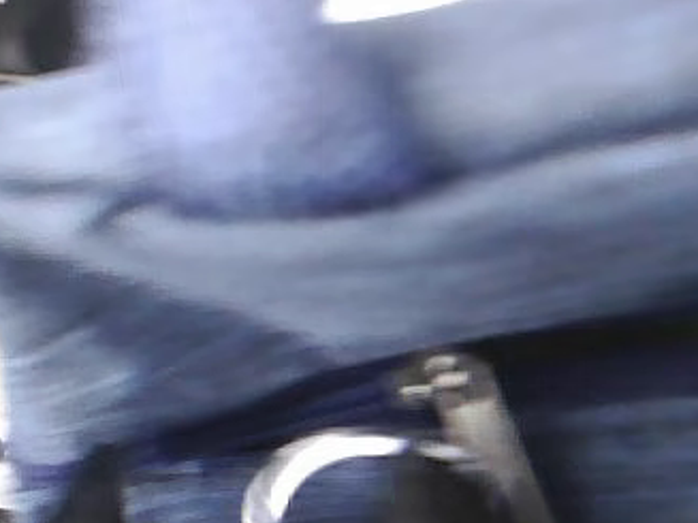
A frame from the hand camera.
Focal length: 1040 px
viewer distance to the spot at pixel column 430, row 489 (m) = 0.10
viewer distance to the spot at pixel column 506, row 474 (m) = 0.10
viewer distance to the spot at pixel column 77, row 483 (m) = 0.10
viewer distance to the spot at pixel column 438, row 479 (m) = 0.10
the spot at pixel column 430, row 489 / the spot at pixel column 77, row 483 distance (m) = 0.03
